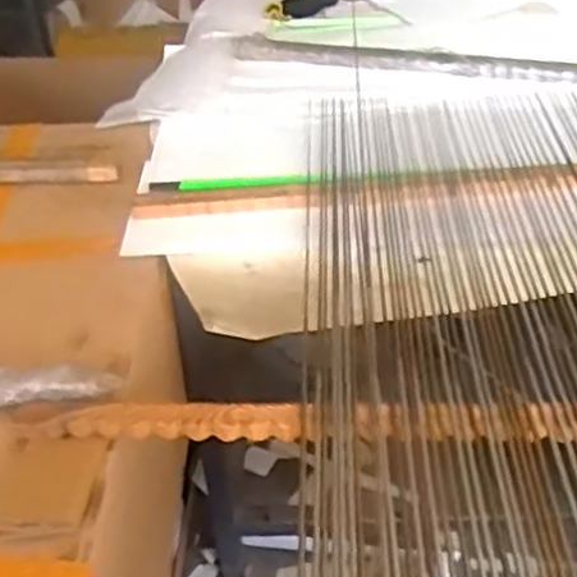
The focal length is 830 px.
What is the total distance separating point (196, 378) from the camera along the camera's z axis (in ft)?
4.662

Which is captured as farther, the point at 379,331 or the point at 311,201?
the point at 311,201

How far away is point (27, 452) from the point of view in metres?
0.841

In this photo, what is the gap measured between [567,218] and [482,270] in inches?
6.06

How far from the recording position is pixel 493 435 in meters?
0.770

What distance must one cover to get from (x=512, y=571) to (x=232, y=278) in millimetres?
534

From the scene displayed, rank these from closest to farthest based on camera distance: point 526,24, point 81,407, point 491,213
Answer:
point 81,407
point 491,213
point 526,24

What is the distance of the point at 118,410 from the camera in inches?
33.72

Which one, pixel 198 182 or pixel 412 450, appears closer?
pixel 412 450

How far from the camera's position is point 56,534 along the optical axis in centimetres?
76.3

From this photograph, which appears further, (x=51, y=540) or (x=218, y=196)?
(x=218, y=196)

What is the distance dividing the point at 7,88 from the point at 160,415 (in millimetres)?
1698

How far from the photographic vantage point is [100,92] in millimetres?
2388

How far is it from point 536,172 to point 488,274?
0.766ft

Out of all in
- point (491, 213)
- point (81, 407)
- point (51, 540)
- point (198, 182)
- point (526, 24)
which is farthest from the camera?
point (526, 24)

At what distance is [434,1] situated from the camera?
1.621 metres

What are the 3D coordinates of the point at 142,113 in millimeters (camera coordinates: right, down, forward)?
(-244, -295, 1408)

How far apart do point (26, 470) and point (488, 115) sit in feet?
2.724

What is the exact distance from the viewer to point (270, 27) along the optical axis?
5.270 feet

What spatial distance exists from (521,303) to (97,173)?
659 millimetres

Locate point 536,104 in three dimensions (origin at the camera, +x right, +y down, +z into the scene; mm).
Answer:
(383, -284, 1264)

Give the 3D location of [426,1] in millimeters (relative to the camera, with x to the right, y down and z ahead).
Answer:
(272, -565, 1623)

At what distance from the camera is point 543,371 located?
83.3 cm
